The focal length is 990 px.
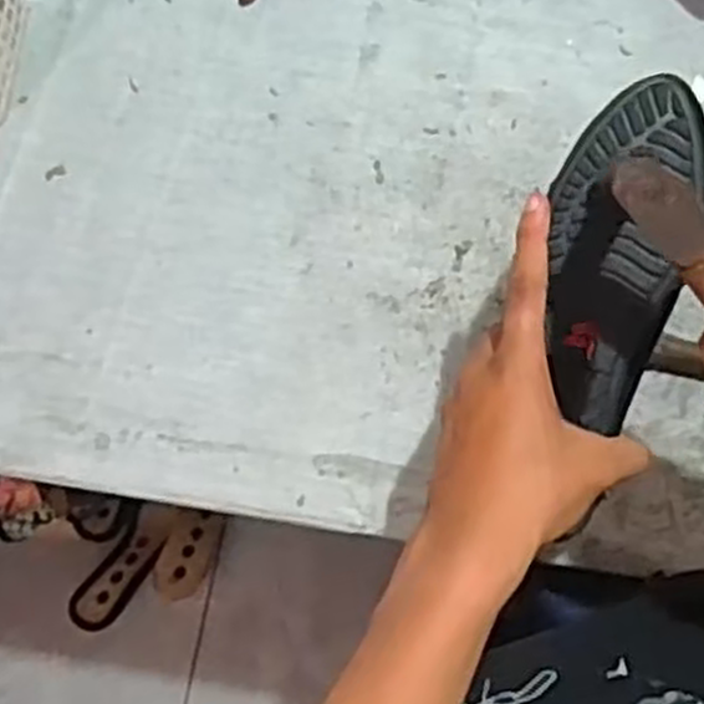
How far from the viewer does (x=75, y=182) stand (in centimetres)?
72.3

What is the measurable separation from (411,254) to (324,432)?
137 mm

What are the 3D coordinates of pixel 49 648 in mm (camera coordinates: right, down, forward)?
(-411, 402, 1458)

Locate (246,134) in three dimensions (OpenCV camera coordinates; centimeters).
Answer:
(-7.6, -15.9, 71.7)

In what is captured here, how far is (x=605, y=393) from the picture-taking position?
496mm

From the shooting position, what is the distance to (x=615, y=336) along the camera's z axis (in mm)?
493

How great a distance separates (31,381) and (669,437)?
43.4 centimetres

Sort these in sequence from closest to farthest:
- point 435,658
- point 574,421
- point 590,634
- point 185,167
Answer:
1. point 435,658
2. point 574,421
3. point 590,634
4. point 185,167

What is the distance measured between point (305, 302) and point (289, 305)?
0.011 meters

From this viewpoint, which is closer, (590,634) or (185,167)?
(590,634)

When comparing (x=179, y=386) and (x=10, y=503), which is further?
(x=10, y=503)

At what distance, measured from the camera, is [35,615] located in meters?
1.455

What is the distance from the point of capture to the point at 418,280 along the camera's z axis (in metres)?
0.691

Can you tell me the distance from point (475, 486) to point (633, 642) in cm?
17.7

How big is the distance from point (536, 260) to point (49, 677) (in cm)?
120.8

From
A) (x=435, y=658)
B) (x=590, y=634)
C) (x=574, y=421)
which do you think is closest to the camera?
(x=435, y=658)

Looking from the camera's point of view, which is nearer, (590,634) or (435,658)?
(435,658)

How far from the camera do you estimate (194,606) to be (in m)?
1.444

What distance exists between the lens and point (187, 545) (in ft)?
4.550

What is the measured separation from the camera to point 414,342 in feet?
2.242

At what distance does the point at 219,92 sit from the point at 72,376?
228mm

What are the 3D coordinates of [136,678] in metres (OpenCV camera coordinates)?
(-0.291, 0.443, 1.450)

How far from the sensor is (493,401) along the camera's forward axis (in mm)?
477
